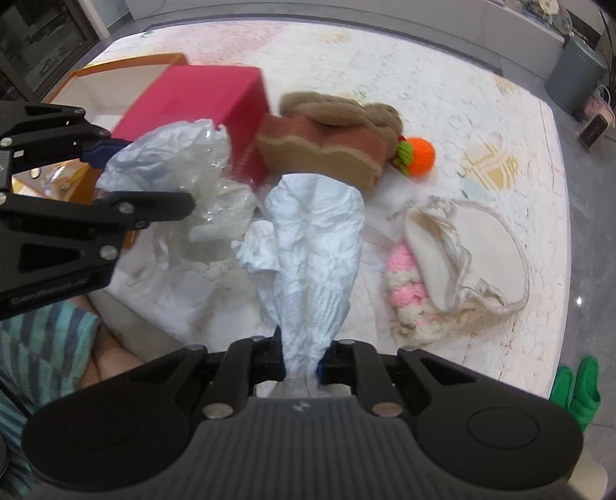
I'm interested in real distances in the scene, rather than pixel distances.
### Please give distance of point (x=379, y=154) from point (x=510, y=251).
176 millimetres.

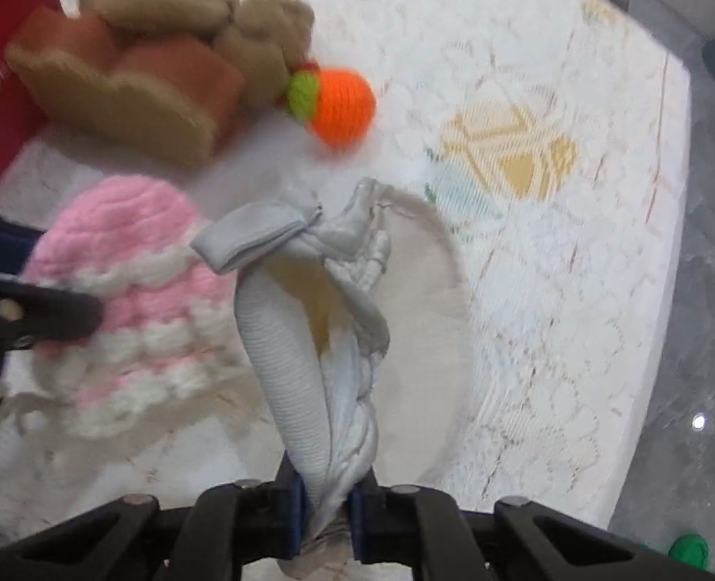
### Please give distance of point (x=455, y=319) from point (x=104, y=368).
162 millimetres.

